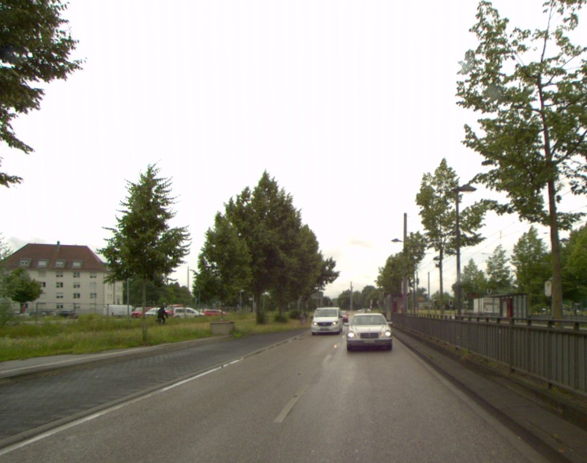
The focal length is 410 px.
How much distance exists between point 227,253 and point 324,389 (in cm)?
1904

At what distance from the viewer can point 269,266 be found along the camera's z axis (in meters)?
36.5

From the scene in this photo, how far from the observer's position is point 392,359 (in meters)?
12.5

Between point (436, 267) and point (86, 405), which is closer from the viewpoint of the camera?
point (86, 405)

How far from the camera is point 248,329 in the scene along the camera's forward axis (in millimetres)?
27156

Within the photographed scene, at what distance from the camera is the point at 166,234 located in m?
19.1

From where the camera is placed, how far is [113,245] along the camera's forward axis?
18.6 m

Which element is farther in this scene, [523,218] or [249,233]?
[249,233]

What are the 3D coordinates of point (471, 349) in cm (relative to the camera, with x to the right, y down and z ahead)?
(408, 263, 859)

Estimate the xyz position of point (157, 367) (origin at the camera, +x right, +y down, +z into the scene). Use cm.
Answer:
(-392, 404, 1243)

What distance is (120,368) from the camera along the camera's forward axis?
1197 centimetres

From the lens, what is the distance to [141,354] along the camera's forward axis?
14.3 m

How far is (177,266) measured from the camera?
17767 mm

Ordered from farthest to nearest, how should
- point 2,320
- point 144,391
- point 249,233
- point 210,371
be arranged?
point 249,233, point 2,320, point 210,371, point 144,391

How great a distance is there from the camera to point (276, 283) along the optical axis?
40959mm

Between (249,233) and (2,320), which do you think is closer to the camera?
(2,320)

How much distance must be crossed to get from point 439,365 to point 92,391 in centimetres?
783

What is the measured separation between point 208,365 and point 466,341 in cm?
784

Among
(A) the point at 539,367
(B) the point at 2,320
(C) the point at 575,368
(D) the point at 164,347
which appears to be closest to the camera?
(C) the point at 575,368

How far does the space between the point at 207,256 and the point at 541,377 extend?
2353 cm

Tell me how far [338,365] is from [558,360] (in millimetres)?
8063

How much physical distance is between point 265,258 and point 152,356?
19.4 meters

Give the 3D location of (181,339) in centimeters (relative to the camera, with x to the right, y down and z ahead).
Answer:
(-531, 532, 2056)
